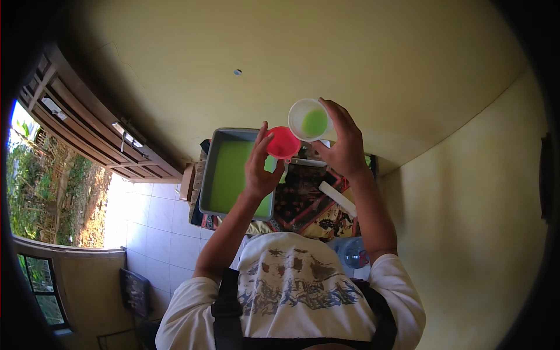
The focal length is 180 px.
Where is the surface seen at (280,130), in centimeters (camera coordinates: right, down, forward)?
(0.0, -10.5, 39.9)

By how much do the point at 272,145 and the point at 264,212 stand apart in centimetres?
39.3

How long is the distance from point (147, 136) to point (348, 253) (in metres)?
1.50

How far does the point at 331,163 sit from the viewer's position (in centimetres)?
33.9

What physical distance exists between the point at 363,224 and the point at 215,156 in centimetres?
67.7

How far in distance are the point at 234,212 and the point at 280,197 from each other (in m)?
0.45

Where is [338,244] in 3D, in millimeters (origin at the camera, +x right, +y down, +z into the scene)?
(495, 586, 1424)

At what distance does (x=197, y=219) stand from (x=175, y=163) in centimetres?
58.5

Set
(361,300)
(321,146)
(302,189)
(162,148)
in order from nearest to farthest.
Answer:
(361,300) < (321,146) < (302,189) < (162,148)

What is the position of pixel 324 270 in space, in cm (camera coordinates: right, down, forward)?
(9.8, 20.9, 35.2)

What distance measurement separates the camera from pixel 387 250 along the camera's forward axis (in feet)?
1.24

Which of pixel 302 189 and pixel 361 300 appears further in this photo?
pixel 302 189

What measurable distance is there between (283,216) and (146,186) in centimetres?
160.3

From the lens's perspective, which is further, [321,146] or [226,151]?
[226,151]

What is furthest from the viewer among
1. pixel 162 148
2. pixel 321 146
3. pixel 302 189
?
pixel 162 148

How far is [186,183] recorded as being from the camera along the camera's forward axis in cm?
117.3

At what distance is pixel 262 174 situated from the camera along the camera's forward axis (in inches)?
15.56

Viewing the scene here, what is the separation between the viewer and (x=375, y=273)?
30.4cm

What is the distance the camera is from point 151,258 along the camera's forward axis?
4.256 ft

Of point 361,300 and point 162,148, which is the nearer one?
point 361,300

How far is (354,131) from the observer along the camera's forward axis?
0.31 metres

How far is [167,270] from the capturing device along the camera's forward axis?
4.041ft

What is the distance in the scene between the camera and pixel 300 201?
840 mm
